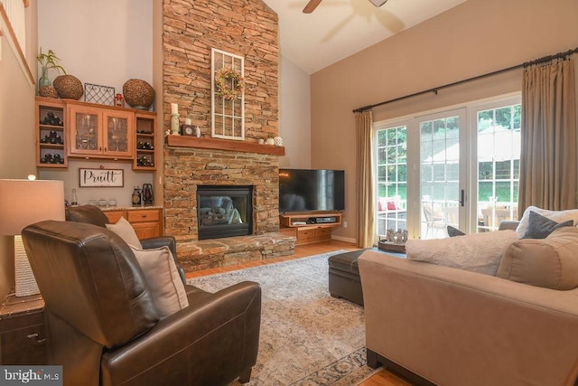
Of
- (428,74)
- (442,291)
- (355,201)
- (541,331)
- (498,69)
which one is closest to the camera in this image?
(541,331)

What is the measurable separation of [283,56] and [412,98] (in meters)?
2.95

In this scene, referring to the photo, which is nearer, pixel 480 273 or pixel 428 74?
pixel 480 273

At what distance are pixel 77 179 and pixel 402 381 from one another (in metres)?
4.71

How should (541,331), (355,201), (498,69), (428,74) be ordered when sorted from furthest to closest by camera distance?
(355,201), (428,74), (498,69), (541,331)

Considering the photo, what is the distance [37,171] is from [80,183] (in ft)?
1.69

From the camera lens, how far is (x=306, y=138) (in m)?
6.48

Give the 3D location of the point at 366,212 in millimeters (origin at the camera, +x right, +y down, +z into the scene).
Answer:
(1406, 362, 5191)

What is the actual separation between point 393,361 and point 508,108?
11.8 ft

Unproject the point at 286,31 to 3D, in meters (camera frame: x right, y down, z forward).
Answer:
(-0.04, -3.04, 5.37)

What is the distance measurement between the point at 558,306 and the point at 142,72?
5442mm

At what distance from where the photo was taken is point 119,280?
101cm

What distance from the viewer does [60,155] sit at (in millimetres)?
3979

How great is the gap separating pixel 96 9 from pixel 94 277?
16.5ft

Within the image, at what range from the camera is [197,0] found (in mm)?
4316

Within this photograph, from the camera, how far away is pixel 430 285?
1.40m

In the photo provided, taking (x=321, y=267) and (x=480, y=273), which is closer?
(x=480, y=273)

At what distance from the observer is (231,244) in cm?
419

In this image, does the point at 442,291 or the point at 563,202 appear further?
the point at 563,202

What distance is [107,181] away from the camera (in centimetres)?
438

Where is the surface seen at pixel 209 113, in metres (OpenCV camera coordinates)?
(-1.24, -1.24, 4.46)

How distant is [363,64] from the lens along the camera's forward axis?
530cm

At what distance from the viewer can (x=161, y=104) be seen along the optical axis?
4195mm
